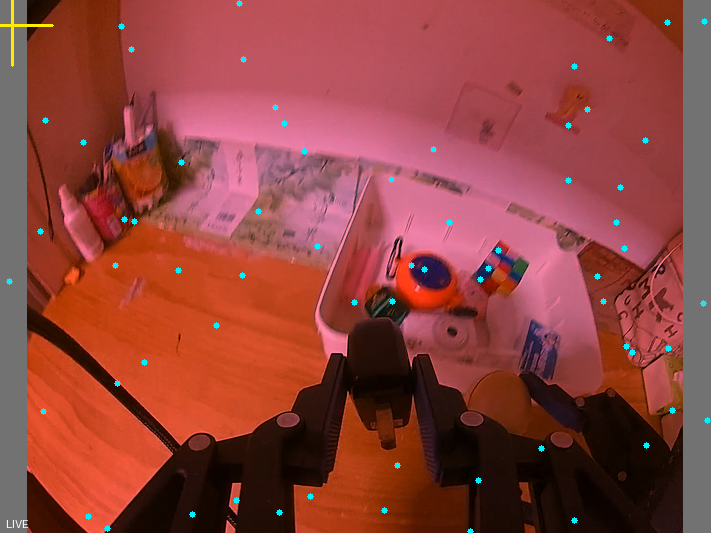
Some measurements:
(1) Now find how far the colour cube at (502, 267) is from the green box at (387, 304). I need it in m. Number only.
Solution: 0.16
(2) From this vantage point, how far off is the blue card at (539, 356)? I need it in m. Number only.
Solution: 0.29
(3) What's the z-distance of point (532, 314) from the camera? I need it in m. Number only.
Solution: 0.37
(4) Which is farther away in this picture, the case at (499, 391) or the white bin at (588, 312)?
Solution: white bin
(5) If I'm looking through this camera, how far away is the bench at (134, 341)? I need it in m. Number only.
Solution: 0.28
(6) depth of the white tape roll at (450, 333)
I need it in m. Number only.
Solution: 0.32
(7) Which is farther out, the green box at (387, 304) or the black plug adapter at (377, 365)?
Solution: green box
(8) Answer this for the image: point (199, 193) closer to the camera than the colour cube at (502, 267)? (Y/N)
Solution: N
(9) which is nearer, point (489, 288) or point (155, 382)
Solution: point (155, 382)
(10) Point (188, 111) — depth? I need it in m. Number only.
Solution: 0.36
